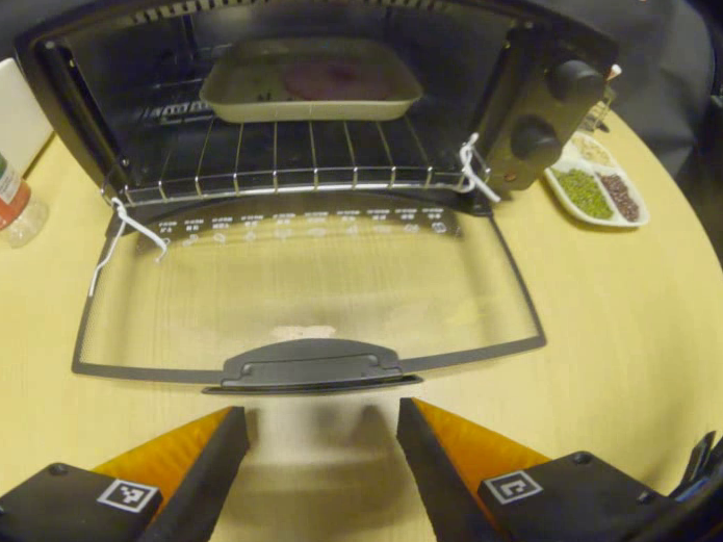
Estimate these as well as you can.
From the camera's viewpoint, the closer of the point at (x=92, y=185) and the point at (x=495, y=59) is the point at (x=495, y=59).
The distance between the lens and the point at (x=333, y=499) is 6 inches.
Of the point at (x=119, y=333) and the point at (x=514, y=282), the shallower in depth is the point at (x=119, y=333).
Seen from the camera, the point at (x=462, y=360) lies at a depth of 8 inches.
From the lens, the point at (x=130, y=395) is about 6 inches away.
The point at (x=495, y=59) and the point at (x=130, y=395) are 13 inches apart.
